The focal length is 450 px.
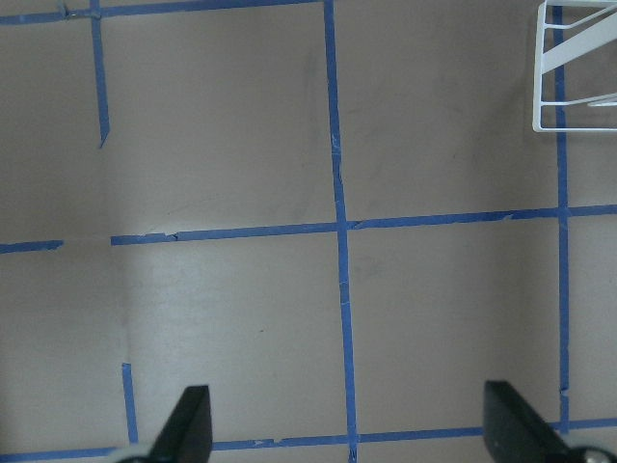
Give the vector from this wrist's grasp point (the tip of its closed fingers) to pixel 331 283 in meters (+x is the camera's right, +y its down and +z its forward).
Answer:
(0.011, -0.001, 0.329)

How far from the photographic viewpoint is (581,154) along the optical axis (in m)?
0.476

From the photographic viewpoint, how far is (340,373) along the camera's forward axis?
1.632ft

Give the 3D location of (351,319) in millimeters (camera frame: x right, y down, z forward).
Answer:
(45, 97, 492)

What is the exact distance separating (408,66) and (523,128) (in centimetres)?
13.8

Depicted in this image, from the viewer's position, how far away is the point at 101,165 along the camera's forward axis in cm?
47.9

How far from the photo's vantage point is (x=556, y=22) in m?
0.464

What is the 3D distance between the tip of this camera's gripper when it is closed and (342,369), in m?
0.351

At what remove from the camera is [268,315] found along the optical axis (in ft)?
1.615

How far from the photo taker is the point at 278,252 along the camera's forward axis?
19.15 inches

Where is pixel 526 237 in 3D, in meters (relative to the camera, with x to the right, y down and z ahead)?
(0.233, 0.007, 0.484)

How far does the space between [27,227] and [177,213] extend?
0.540 ft

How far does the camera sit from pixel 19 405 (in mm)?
502

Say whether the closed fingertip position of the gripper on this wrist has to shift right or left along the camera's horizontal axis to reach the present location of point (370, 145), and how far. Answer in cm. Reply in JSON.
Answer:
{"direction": "right", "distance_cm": 5.2}

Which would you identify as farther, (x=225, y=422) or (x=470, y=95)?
(x=225, y=422)

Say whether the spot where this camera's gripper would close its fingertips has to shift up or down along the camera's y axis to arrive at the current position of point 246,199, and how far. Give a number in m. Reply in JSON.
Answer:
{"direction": "up", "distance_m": 0.092}

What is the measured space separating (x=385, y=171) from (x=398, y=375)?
22.6cm

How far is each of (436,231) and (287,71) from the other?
232 millimetres

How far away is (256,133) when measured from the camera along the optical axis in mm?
476

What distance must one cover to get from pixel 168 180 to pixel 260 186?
0.099 m

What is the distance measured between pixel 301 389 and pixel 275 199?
213mm

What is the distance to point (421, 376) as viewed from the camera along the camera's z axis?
19.58 inches

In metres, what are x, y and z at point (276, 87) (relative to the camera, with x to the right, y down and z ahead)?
(-0.036, -0.152, 0.471)
